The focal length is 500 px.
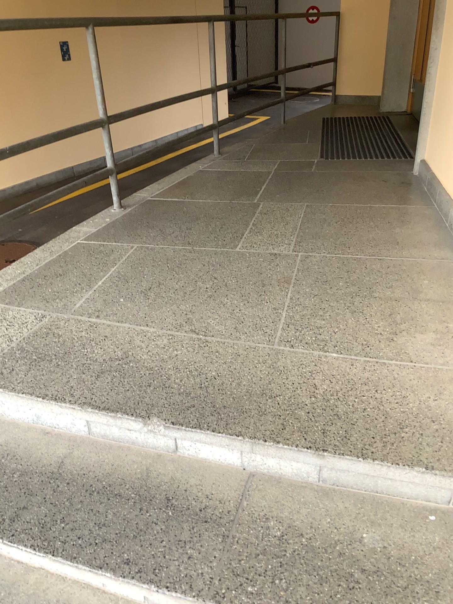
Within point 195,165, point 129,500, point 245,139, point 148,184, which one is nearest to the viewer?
point 129,500

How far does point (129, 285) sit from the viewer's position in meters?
1.97

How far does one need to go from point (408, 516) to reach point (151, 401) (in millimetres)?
694

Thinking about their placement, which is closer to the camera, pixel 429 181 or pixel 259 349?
pixel 259 349

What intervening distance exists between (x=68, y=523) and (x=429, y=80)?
290 cm

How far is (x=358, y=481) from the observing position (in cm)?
122

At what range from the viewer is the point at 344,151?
3.78m

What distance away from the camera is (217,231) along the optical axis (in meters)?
2.44

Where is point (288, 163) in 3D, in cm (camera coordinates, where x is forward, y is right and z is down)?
(354, 44, -94)

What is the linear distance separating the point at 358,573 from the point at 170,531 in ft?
1.40

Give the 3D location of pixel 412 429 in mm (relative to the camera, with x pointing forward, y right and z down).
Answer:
(1210, 454, 324)

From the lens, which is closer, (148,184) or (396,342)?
(396,342)

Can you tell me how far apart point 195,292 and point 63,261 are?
0.69 meters

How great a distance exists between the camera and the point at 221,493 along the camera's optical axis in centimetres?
125

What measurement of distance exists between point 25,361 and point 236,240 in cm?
112

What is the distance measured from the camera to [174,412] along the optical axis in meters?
1.31

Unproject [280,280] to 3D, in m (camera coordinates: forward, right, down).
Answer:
(1.94, 0.22, -0.06)

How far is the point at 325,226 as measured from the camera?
244 cm

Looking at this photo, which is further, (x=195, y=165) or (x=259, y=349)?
(x=195, y=165)

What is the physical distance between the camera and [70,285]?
1994mm

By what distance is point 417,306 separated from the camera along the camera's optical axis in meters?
1.72

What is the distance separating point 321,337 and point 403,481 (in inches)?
20.7

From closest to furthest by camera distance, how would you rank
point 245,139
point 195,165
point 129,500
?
point 129,500, point 195,165, point 245,139
